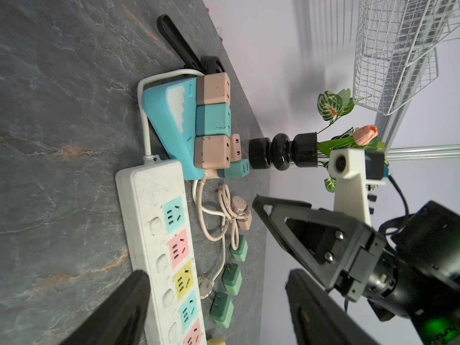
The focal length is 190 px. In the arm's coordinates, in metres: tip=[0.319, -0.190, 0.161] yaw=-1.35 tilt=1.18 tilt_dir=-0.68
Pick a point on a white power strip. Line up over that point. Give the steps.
White power strip: pixel (150, 185)
Spot straight below the gripper: (62, 247)
Offset right in the image ≈ 0.061 m
Offset up in the image ≈ 0.052 m
Image right, in the arm's axes = (cos(yaw), sin(yaw)) = (cos(-1.35), sin(-1.35)) = (0.219, -0.976)
Image up, in the arm's axes = (-sin(yaw), cos(yaw)) = (0.976, 0.219)
Move = offset right × image right + offset up × image up = 0.061 × (0.219, -0.976) + 0.052 × (0.976, 0.219) = (0.064, -0.048) m
New position = tip + move = (0.319, -0.190) + (0.064, -0.048) = (0.383, -0.238) m
Length of the move = √(0.064² + (-0.048)²) = 0.080 m
Lined up before the move (within 0.02 m)? 0.080 ≥ 0.02, so no
